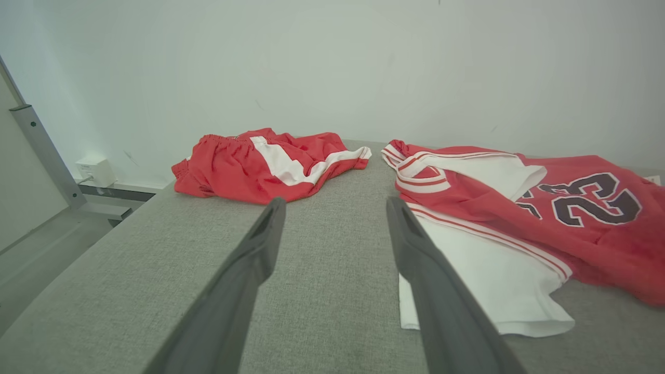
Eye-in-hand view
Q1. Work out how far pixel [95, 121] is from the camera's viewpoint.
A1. 704 mm

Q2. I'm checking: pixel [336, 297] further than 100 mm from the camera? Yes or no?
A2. yes

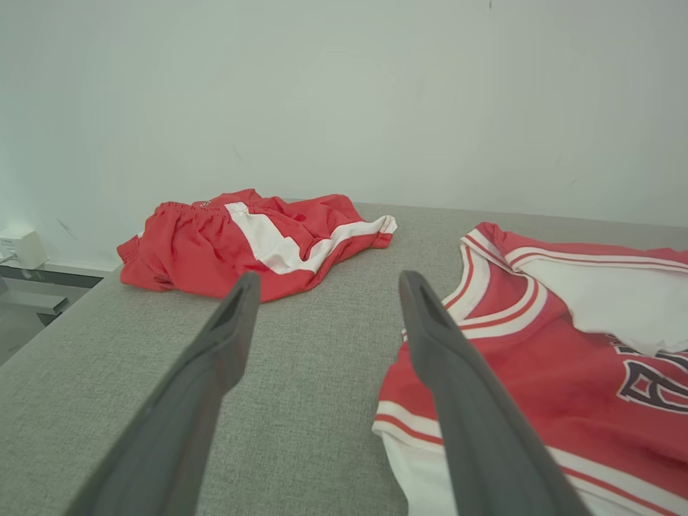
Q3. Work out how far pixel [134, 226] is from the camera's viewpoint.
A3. 701 mm

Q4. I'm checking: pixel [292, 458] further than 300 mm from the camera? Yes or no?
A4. no

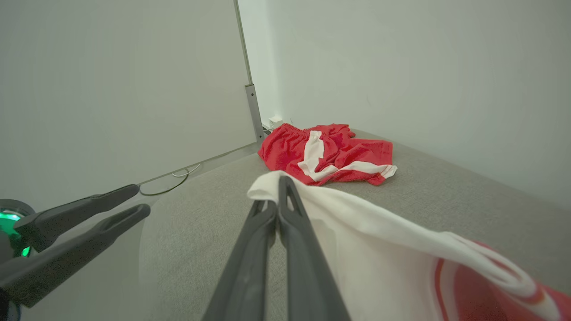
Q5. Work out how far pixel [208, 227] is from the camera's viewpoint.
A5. 303 mm

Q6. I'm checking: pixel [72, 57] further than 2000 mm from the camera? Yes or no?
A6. no

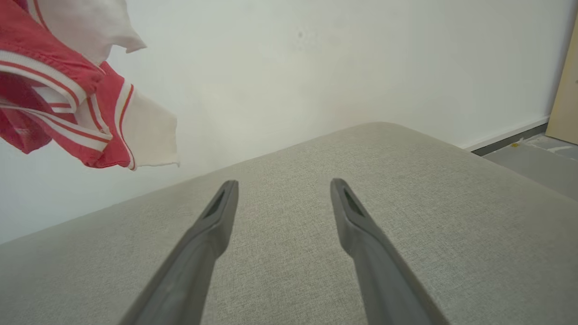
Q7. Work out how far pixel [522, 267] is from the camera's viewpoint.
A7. 166 mm

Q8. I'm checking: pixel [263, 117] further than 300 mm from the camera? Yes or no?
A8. yes

